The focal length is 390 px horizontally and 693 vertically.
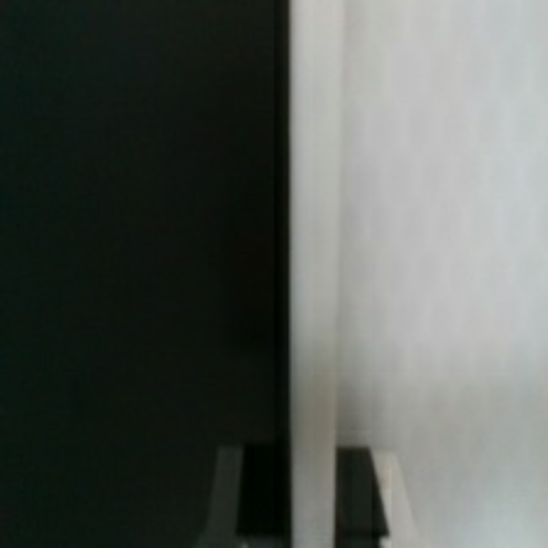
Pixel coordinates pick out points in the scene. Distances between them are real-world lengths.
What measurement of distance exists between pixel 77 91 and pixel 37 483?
6.0 cm

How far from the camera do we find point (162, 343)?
0.317ft

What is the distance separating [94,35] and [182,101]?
0.80 inches

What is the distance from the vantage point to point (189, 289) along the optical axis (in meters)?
0.094

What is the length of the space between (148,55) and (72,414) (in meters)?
0.056

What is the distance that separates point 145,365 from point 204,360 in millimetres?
15

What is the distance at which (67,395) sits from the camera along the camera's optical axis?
0.327 feet

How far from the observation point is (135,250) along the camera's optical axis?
0.093 m

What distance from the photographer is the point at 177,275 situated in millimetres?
94

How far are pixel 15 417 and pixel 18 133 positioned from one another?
4.2 cm

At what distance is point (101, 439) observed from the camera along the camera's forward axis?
10.2 centimetres

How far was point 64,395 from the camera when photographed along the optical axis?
100mm

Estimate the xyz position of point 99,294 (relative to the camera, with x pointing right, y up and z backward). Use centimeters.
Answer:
(-4.4, -0.3, -9.5)

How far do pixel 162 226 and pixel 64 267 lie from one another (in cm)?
2.5

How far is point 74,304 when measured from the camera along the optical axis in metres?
0.095

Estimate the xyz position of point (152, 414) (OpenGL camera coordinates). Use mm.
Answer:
(-32, -21, -100)

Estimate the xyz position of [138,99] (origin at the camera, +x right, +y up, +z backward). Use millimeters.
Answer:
(-31, 22, -87)

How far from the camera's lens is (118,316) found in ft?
0.314
